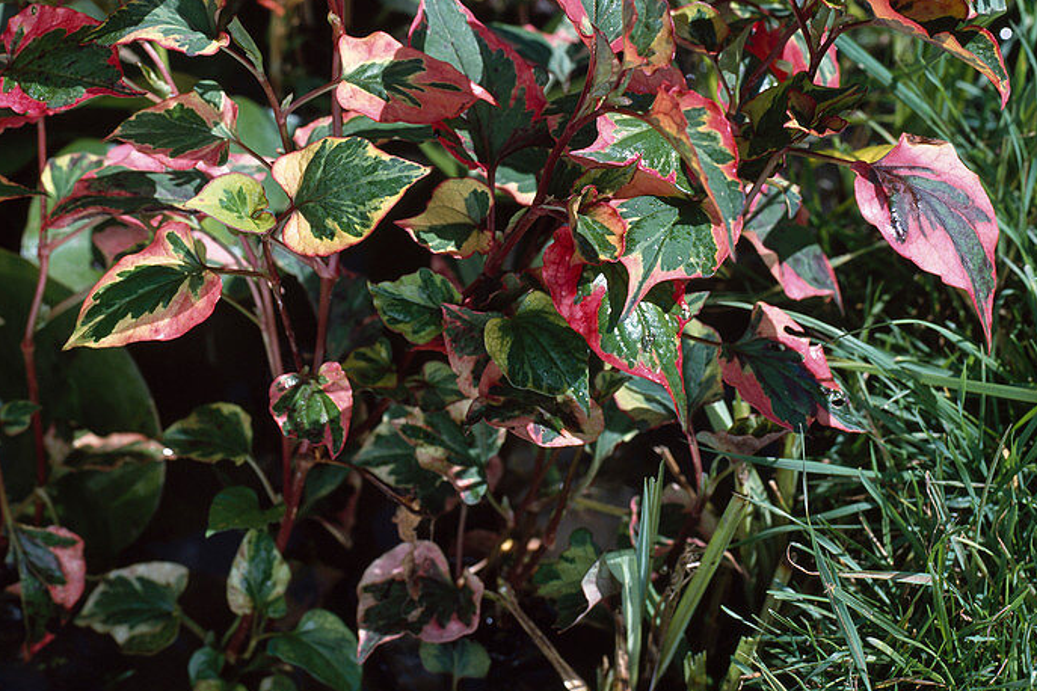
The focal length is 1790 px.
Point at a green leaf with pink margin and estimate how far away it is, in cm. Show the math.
Pixel: (933, 216)
Opposite edges: (885, 153), (995, 294)
Size in the image = sqrt((995 - 885)^2 + (294 - 153)^2) = 179 px
Real size: about 5.0 cm
Depth = focal length * real size / size in the image = 1790 * 5.0 / 179 = 50.0 cm
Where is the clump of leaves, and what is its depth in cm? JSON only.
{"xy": [335, 168], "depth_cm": 50.4}
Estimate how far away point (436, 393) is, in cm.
56.2
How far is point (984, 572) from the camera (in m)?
0.545
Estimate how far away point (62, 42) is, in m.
0.519
